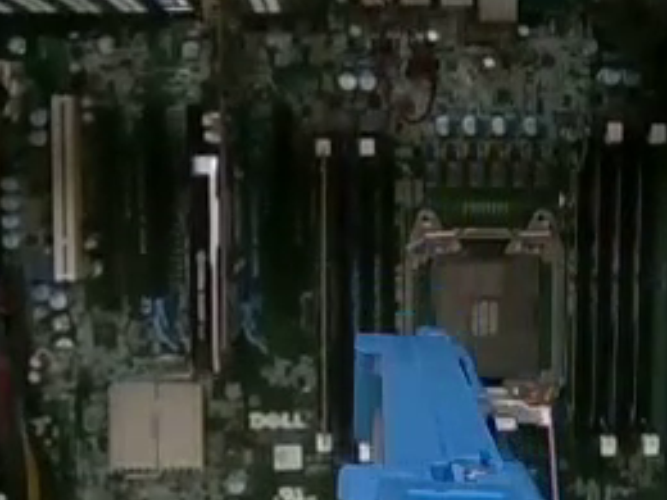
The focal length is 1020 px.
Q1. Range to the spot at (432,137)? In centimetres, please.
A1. Estimated at 48.4 centimetres.

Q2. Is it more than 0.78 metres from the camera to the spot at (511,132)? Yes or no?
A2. No.

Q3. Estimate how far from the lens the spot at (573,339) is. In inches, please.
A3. Looks like 19.3 inches.

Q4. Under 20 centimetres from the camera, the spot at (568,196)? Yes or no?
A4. No.

